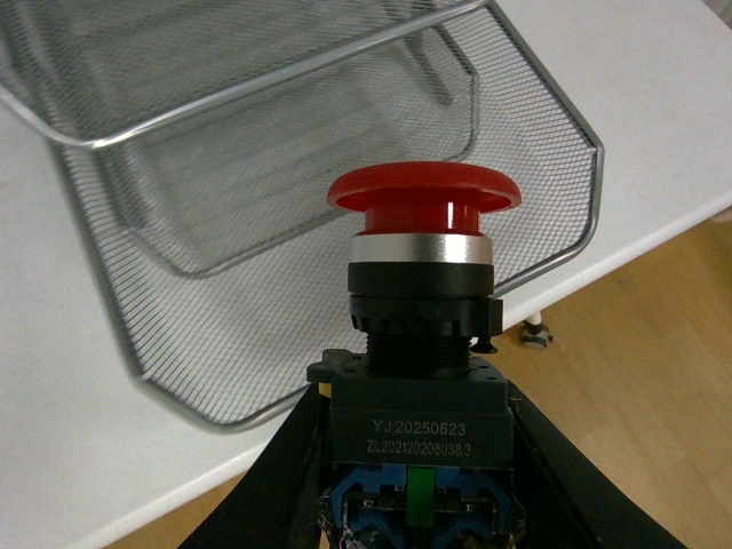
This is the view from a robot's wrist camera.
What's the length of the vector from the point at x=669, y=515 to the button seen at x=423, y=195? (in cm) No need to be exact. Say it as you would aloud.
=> One hundred nineteen centimetres.
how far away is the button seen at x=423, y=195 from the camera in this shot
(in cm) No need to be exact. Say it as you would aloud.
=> Eight centimetres.
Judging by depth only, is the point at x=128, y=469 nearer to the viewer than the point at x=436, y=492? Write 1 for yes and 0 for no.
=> 0
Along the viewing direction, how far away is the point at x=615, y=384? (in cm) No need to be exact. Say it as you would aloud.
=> One hundred three centimetres.
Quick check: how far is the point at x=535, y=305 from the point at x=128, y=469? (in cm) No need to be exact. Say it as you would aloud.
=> Twenty-nine centimetres.
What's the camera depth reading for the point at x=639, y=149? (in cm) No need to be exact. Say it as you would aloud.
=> Thirty-nine centimetres.
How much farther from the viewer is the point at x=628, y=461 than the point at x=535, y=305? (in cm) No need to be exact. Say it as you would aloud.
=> Sixty-four centimetres.
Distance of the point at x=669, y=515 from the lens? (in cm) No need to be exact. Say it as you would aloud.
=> Ninety-five centimetres.
